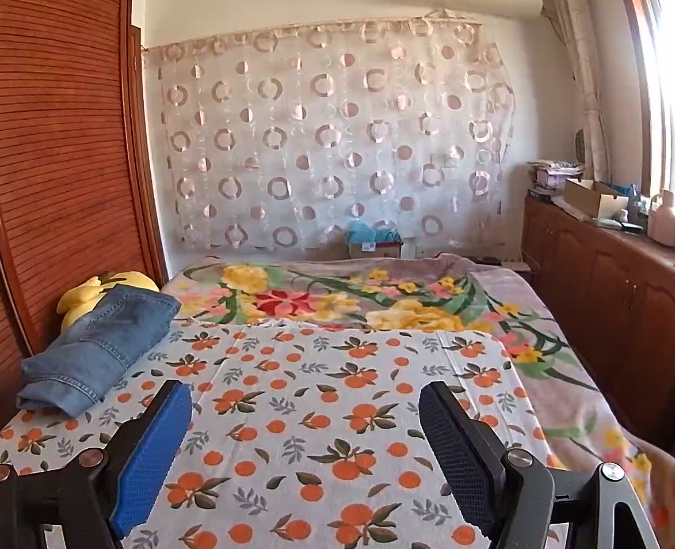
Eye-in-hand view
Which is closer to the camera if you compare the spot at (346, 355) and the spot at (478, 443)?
The spot at (478, 443)
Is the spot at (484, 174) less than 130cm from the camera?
No
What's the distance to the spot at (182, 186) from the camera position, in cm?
Approx. 214.2cm
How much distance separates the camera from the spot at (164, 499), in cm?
Approx. 26.2cm
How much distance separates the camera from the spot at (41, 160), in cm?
Approx. 73.5cm
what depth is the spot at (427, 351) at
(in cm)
Approx. 49.2cm
